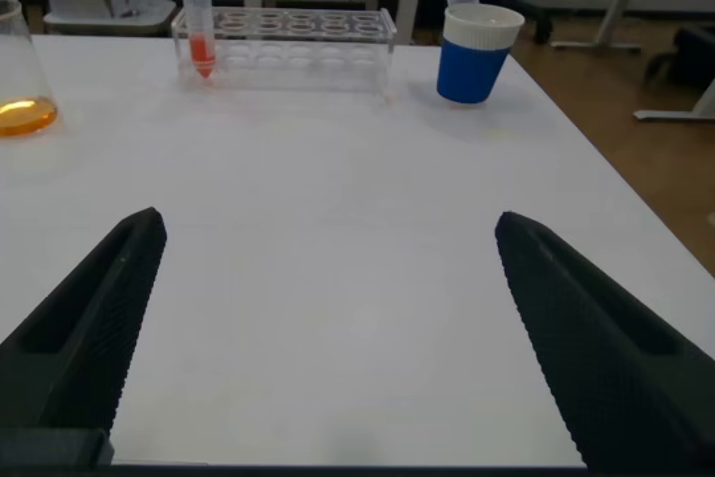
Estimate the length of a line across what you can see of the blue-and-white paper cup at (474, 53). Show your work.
Actual size: about 6.4 cm
Opposite edges: (441, 50), (504, 57)
Apparent size = sqrt((504 - 441)^2 + (57 - 50)^2) = 63 px
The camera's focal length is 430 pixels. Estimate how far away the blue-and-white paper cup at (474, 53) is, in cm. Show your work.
Depth = focal length * actual size / apparent size = 430 * 6.4 / 63 = 43.7 cm
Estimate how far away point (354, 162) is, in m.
0.405
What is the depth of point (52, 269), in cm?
30.1
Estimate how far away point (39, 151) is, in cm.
40.6
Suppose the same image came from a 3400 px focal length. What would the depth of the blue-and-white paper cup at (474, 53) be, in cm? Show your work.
Depth = focal length * actual size / apparent size = 3400 * 6.4 / 63 = 345.4 cm
